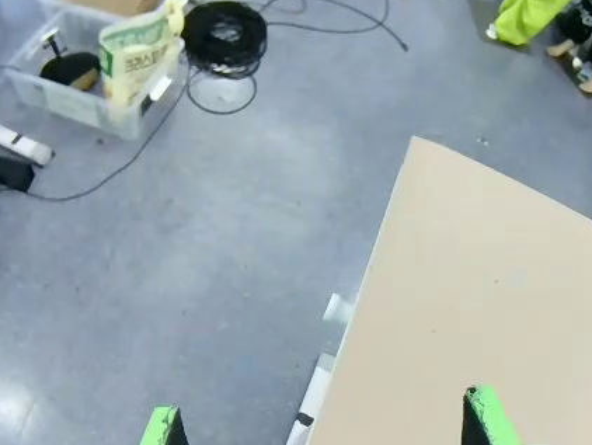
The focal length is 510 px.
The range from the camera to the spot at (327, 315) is 1.46 meters.
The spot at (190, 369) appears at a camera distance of 1.33 meters.
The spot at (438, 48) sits 2.23 meters from the camera.
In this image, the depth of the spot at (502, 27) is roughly 2.32 meters.
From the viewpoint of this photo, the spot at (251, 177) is 1.68 meters away.
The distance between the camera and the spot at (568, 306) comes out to 0.49 meters.
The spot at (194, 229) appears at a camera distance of 1.55 meters.
